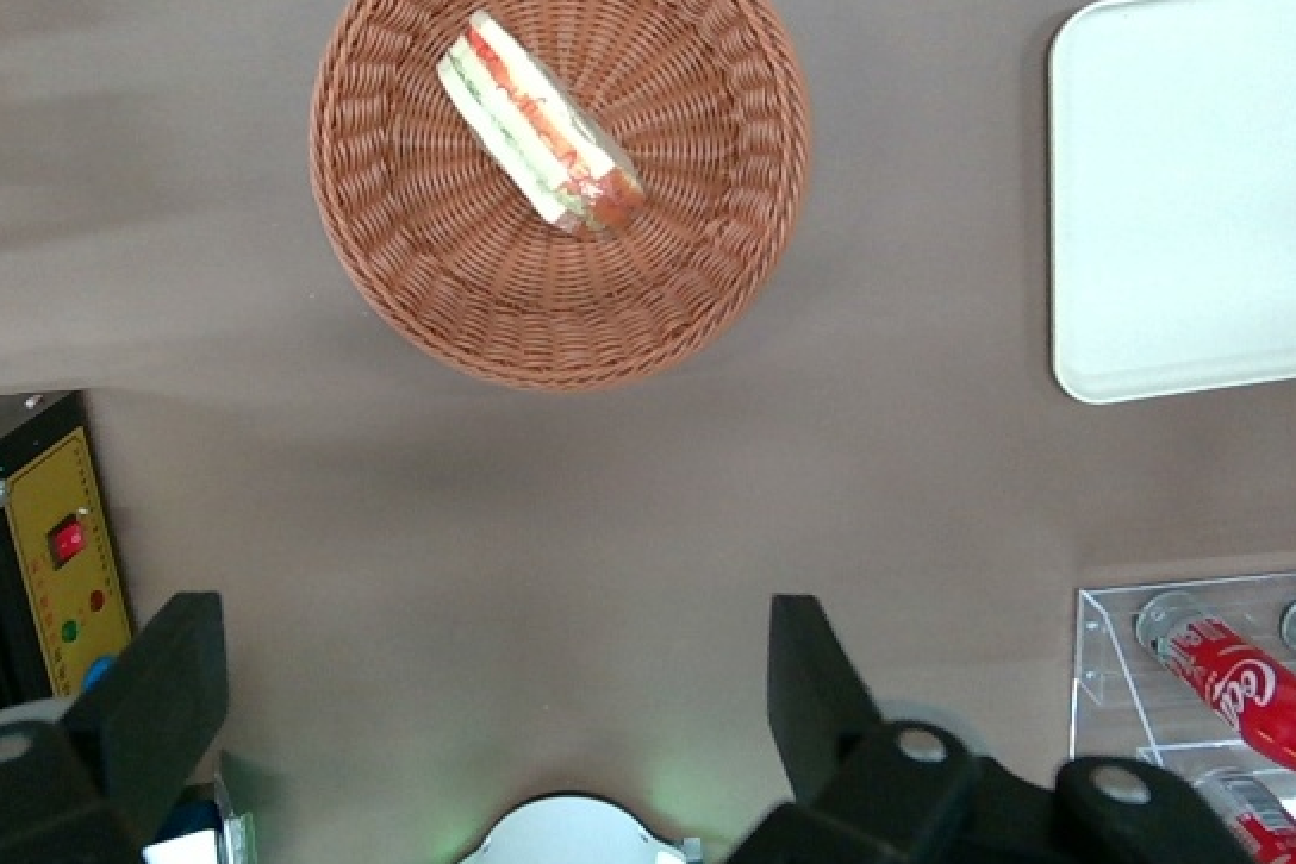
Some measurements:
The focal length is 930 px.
Query: Give me a length estimate for the sandwich at (537, 122). [centimetres] Roughly is fine. Number only.
Result: 15
Query: How far should the jaws open to grab the sandwich at (537, 122), in centimetres? Roughly is fine. Number only.
Result: 5
Query: Out of the sandwich at (537, 122) and the basket at (403, 239), which is closer in?
Result: sandwich
